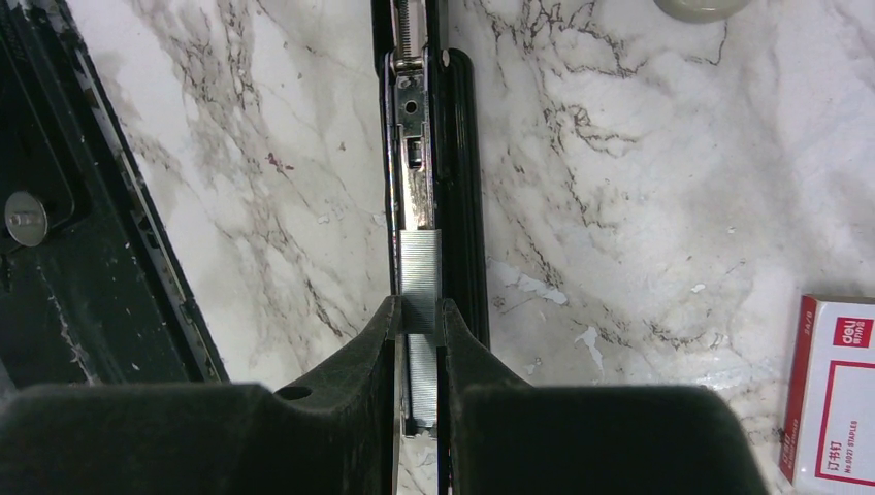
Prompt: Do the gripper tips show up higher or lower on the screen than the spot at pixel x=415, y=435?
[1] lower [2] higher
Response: [2]

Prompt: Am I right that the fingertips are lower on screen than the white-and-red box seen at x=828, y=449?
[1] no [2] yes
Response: [1]

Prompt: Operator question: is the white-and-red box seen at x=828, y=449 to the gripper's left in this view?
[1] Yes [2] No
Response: [2]

